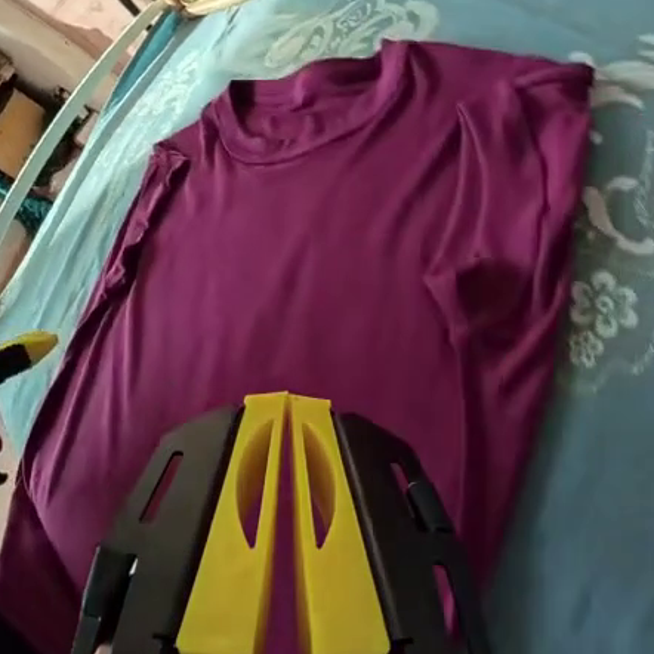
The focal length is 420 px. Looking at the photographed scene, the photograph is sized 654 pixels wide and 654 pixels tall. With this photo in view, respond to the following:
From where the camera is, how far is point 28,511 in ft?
1.305

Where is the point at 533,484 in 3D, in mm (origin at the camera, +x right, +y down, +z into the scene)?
(110, 77, 194)

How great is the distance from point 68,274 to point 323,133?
0.474 metres

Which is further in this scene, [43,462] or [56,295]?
[56,295]

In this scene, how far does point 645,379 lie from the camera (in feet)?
0.616

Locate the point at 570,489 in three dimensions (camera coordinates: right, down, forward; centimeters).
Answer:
(12.8, 7.6, 18.5)

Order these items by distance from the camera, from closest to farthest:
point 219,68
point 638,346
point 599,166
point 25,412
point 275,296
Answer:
point 638,346 → point 599,166 → point 275,296 → point 25,412 → point 219,68

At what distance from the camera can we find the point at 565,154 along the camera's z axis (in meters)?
0.255

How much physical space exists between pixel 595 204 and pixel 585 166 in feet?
0.108

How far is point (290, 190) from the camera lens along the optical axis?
38.3 centimetres

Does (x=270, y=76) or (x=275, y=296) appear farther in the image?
(x=270, y=76)

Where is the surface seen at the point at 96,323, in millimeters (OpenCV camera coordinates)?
(-285, -13, 472)

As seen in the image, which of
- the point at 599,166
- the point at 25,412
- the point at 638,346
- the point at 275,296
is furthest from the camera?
the point at 25,412

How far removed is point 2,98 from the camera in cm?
163.1

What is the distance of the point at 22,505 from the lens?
0.405m

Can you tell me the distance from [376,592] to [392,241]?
264 mm

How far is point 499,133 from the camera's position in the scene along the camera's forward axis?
0.284m

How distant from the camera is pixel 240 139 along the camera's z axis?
0.460 meters

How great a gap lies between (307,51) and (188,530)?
594mm

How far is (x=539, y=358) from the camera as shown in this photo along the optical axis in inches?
8.58

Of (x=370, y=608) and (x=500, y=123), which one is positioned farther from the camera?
(x=500, y=123)

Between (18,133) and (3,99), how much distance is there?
223 mm

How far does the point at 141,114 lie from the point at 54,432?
0.629 meters
